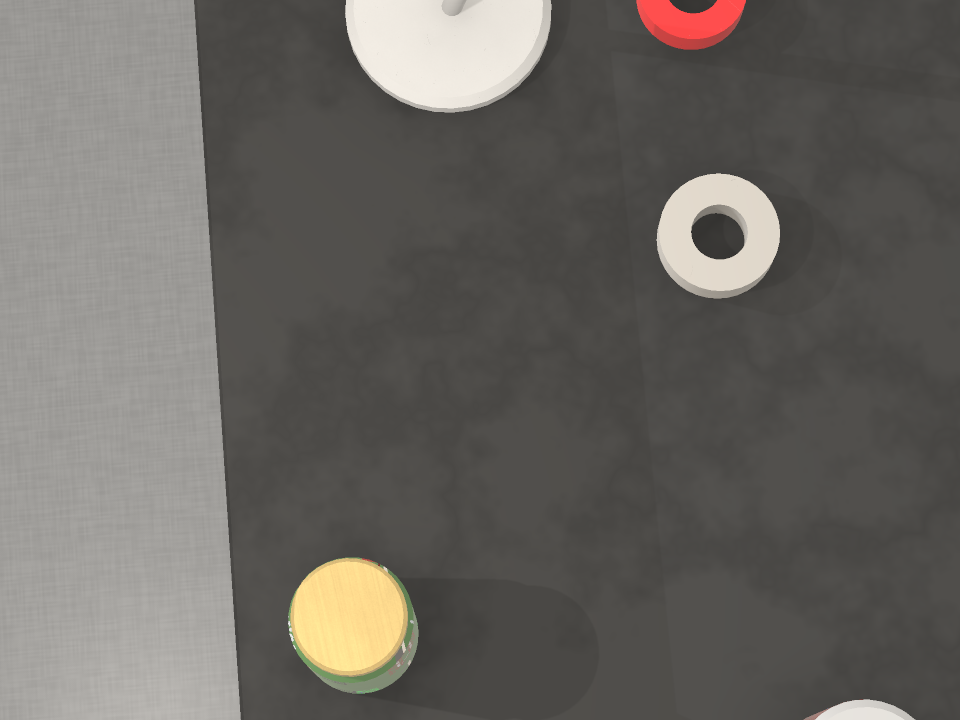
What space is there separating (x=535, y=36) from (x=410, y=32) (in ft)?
0.235

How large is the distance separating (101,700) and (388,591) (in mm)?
933

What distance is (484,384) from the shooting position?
1.383 metres

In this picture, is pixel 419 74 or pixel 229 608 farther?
pixel 229 608

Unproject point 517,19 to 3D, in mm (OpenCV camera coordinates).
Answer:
(22, -196, 1406)

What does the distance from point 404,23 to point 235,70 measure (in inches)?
4.04

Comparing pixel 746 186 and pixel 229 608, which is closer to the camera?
pixel 746 186

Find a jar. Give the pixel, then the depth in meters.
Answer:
[353, 625], 1.244 meters

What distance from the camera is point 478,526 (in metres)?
1.367

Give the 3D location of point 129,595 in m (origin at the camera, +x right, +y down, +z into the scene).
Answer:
(-0.306, 0.205, 2.136)

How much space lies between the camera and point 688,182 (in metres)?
1.386

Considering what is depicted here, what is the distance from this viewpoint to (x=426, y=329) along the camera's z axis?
1389mm

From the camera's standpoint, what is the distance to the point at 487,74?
1.400m

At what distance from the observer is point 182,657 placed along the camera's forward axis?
6.974 ft

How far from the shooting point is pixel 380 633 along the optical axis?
48.92 inches

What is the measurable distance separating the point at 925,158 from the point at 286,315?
1.239ft

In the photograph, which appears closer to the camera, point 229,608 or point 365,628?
point 365,628

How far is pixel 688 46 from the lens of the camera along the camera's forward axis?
141.6cm
